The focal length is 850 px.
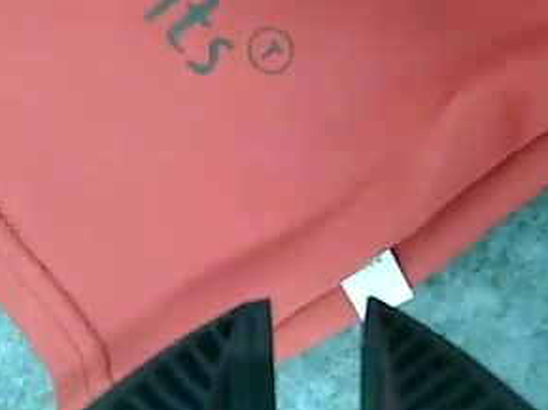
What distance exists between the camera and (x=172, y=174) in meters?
0.227

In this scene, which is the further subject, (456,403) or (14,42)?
(14,42)

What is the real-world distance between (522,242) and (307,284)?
0.189 feet

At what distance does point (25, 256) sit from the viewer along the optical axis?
0.785 ft

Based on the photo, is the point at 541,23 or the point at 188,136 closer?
the point at 541,23

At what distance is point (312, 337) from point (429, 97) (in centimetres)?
7.0

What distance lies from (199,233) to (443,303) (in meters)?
0.068

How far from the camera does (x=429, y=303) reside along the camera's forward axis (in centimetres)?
22.7

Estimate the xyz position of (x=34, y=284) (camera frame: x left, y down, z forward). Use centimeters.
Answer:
(6.6, 2.2, 24.0)

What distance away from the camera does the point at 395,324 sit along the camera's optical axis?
12.3 cm

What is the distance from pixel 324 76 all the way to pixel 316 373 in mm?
81

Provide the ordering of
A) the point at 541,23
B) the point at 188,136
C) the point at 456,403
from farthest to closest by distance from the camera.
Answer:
the point at 188,136 → the point at 541,23 → the point at 456,403

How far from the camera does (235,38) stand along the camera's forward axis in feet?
0.722

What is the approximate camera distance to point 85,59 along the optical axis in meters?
0.226

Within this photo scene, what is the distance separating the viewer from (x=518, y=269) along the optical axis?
0.222 m

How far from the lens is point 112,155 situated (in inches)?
9.03

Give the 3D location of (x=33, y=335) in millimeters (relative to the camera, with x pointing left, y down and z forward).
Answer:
(67, 36, 244)

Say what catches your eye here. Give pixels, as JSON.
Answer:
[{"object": "small white tag", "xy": [376, 284]}]
